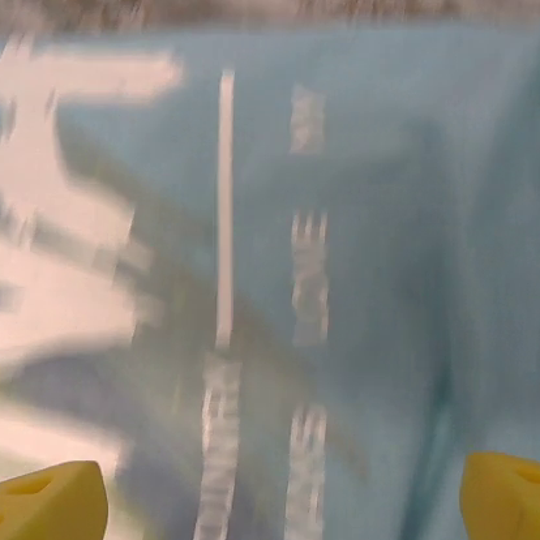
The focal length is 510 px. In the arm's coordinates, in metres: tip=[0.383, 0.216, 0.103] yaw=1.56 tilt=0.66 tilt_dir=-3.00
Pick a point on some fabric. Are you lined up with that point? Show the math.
Fabric: pixel (279, 271)
Where the gripper would land if lowered straight down: (309, 445)
Error right in the picture ≈ -0.008 m
Error up in the picture ≈ 0.058 m
Picture right, in the arm's axes = (cos(yaw), sin(yaw)) = (cos(1.56), sin(1.56)) = (0.011, 1.000)
Picture up, in the arm's axes = (-sin(yaw), cos(yaw)) = (-1.000, 0.011)
Move = error right × picture right + error up × picture up = -0.008 × (0.011, 1.000) + 0.058 × (-1.000, 0.011) = (-0.058, -0.007) m
Goal = tip + move = (0.383, 0.216) + (-0.058, -0.007) = (0.325, 0.209) m
Length of the move = √((-0.058)² + (-0.007)²) = 0.058 m
Lined up (within 0.02 m)? 0.058 ≥ 0.02, so no
